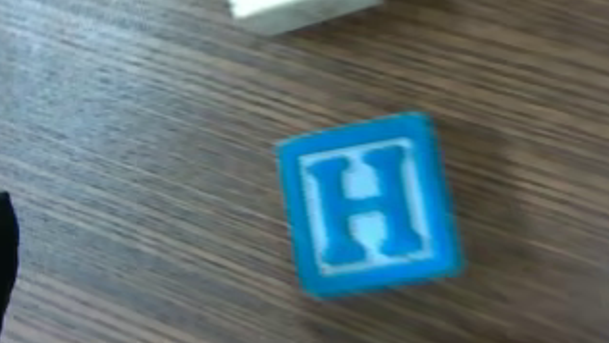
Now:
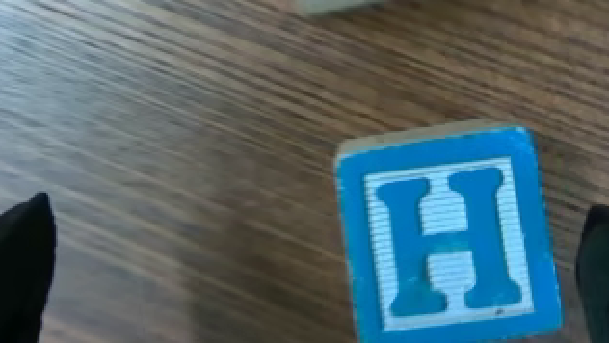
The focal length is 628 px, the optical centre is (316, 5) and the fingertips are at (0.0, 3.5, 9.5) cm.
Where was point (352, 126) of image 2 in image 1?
[312, 124]
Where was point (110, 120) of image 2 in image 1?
[120, 130]
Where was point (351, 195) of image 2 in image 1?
[288, 172]
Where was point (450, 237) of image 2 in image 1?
[365, 201]
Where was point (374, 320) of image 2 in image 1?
[311, 267]
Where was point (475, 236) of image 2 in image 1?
[384, 199]
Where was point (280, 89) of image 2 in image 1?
[252, 97]
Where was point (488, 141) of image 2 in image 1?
[392, 125]
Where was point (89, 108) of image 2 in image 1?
[104, 122]
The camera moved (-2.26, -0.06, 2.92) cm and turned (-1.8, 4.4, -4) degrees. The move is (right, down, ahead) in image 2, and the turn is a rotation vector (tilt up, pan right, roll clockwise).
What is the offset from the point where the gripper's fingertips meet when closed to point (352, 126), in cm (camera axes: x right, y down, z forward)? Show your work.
Match in image 1: (312, 124)
Lens distortion: small
Corrected for the turn = (312, 124) rotated by (1.8, -4.4, 4) degrees = (256, 102)
Shift in x = 256 - 352 = -96 px
Pixels from centre = 256 - 316 = -60 px
Depth = (focal length × move right - pixels from centre × move ahead) / shift = (628 × (-2.26) - (-60) × 2.92) / (-96) = (-1419.28 - (-175.2)) / (-96) = -1244.08 / (-96) = 13.0 cm
Right of the camera = (x - centre x) × depth / focal length = (352 - 316) × 13.0 / 628 = 0.7 cm
Down from the camera = (y - centre y) × depth / focal length = (126 - 5) × 13.0 / 628 = 2.5 cm
Offset = (right, down, depth) - fingertips = (0.7, 2.5, 13.0) - (0.0, 3.5, 9.5) = (0.7, -1.0, 3.5) cm
Between the fingers? no
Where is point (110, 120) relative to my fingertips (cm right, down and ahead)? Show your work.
Match in image 1: (120, 130)
Lens distortion: small
Corrected for the turn = (120, 130) rotated by (1.8, -4.4, 4) degrees = (59, 97)
Shift in x = 59 - 110 = -51 px
Pixels from centre = 59 - 316 = -257 px
Depth = (focal length × move right - pixels from centre × move ahead) / shift = (628 × (-2.26) - (-257) × 2.92) / (-51) = (-1419.28 - (-750.44)) / (-51) = -668.84 / (-51) = 13.1 cm
Right of the camera = (x - centre x) × depth / focal length = (110 - 316) × 13.1 / 628 = -4.3 cm
Down from the camera = (y - centre y) × depth / focal length = (120 - 5) × 13.1 / 628 = 2.4 cm
Offset = (right, down, depth) - fingertips = (-4.3, 2.4, 13.1) - (0.0, 3.5, 9.5) = (-4.3, -1.1, 3.6) cm
Between the fingers? no
